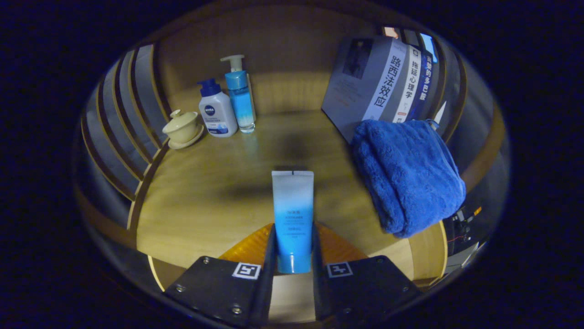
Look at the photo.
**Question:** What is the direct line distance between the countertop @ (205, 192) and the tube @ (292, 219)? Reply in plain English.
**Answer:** The estimated distance from the tube to the countertop is 14.2 centimeters.

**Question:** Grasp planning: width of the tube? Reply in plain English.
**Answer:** Width-wise, the tube comes in at 3.5 centimeters.

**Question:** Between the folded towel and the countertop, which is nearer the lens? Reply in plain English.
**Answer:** Between the countertop and the folded towel, the one more in the foreground is the folded towel.

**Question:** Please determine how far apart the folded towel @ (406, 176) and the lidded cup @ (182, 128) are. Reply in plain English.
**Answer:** The vector from the folded towel to the lidded cup has a length of 36.2 centimeters.

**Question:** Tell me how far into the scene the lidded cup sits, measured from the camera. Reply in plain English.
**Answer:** From the viewpoint of this photo, the lidded cup is 21.5 centimeters away.

